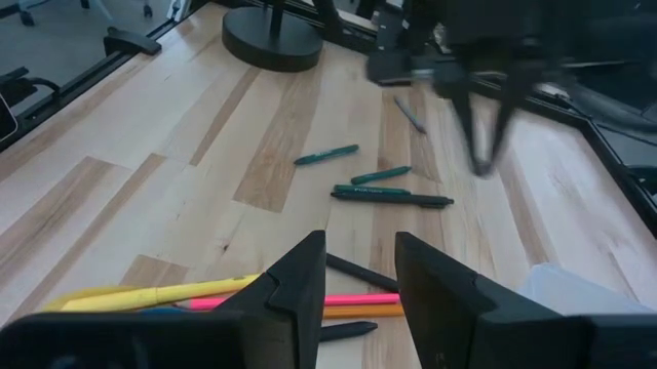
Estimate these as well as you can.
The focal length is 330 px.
**Trimming the image upward from its lower edge, which of the green pen located at x=400, y=170 or the pink pen located at x=336, y=300 is the first to be trimmed off?**
the pink pen

**If the two were slid sideways, each keeping its distance from the camera, until they overlapped in the picture, which of the yellow pencil located at x=128, y=300 or the green pen located at x=400, y=170 would be partly hidden?**
the green pen

**If I tell someone to run a cable straight from the camera to one object, which needs less cable, the pink pen located at x=336, y=300 or the green pen located at x=400, y=170?**
the pink pen

**To tow the yellow pencil located at x=128, y=300 over to the green pen located at x=400, y=170, which way should the robot drag it, left or right?**
right

**If I rotate the picture 270 degrees clockwise, is the gripper above or below the green pen located at x=400, y=170?**
below

**If this photo were flipped top to bottom, which half would the yellow pencil located at x=128, y=300 appear in, right or left?**
left

